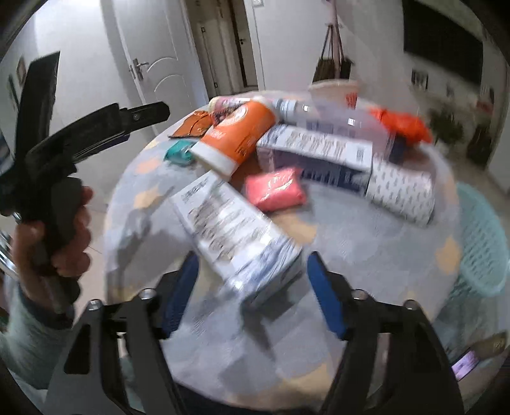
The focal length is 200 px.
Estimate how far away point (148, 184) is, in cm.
27.8
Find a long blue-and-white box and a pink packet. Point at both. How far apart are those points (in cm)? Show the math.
Long blue-and-white box: at (319, 153), depth ≈ 19.6 cm
Pink packet: at (276, 188), depth ≈ 19.4 cm
Difference in the image plane ≈ 6.1 cm
Depth difference = 19.6 - 19.4 = 0.2 cm
Total distance = √(difference in the image plane² + depth difference²) = √(6.1² + 0.2²) = 6.1 cm
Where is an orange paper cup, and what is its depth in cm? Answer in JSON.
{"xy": [237, 134], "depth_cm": 21.5}
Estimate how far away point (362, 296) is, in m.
0.07
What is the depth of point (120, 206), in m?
0.26
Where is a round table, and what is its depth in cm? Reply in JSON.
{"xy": [351, 243], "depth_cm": 16.3}
